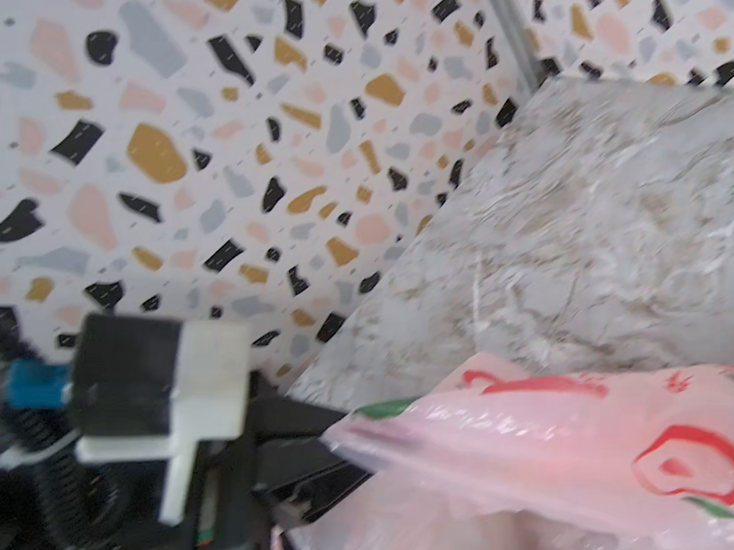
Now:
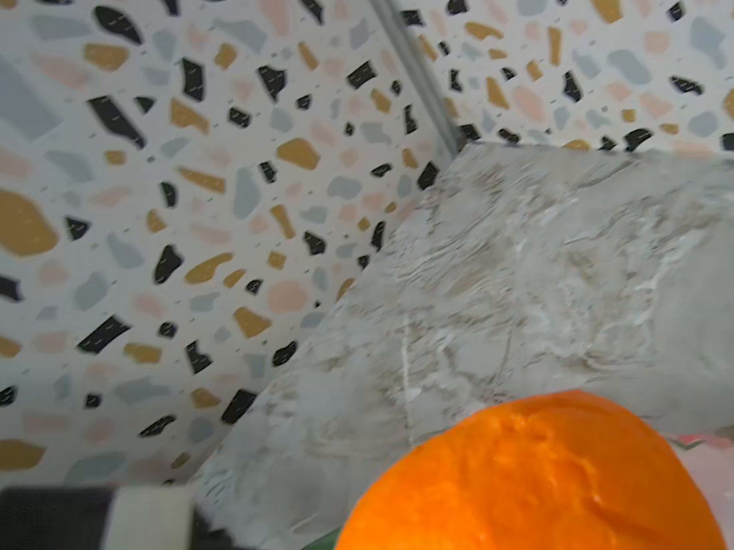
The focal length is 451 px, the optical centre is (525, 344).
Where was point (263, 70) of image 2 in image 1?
[354, 5]
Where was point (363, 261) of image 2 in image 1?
[441, 198]
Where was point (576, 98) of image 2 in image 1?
[665, 27]
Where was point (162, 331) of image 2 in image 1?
[269, 256]
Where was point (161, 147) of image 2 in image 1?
[267, 84]
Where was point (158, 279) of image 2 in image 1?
[265, 208]
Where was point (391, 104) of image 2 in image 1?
[473, 38]
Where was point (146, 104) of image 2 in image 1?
[255, 43]
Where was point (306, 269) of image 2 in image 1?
[390, 204]
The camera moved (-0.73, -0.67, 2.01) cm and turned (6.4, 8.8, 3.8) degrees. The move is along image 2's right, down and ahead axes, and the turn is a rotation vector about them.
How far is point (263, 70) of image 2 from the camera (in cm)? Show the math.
In image 1: (354, 5)
Lens distortion: small, but non-square pixels can throw off triangulation
Estimated depth ≈ 62.0 cm
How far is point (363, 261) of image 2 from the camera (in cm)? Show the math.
In image 1: (441, 198)
Lens distortion: small, but non-square pixels can throw off triangulation
Estimated depth ≈ 81.2 cm
